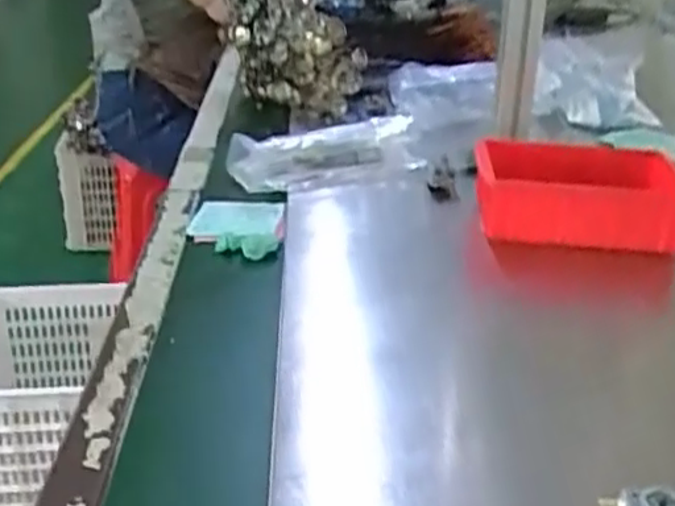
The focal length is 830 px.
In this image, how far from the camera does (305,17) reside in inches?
53.74

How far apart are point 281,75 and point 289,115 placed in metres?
0.079

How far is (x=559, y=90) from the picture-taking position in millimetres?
1251

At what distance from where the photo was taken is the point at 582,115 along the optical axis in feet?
4.112

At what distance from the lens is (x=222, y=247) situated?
82.9 cm

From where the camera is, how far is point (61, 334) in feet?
5.850

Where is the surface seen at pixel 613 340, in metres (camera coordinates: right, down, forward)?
(0.296, 0.094, 0.899)

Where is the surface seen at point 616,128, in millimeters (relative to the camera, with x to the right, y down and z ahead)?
(396, -177, 1185)

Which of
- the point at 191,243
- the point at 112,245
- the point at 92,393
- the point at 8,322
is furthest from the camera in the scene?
the point at 112,245

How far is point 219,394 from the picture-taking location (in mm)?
721

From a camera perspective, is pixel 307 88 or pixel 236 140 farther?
pixel 307 88

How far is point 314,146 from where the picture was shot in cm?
98.3

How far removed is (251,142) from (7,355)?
107.1 centimetres

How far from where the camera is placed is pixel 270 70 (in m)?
1.367

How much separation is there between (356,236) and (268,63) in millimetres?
610

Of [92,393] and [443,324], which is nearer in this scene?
[92,393]

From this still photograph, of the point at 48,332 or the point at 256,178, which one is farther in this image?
the point at 48,332

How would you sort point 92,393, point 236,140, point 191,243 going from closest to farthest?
point 92,393 → point 191,243 → point 236,140

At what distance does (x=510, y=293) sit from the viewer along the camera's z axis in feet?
2.830

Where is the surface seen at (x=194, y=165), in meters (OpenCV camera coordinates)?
(-0.177, -0.108, 1.025)

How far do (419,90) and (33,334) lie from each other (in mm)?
1034

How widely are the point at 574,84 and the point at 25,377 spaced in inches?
51.57

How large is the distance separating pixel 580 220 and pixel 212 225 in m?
0.390
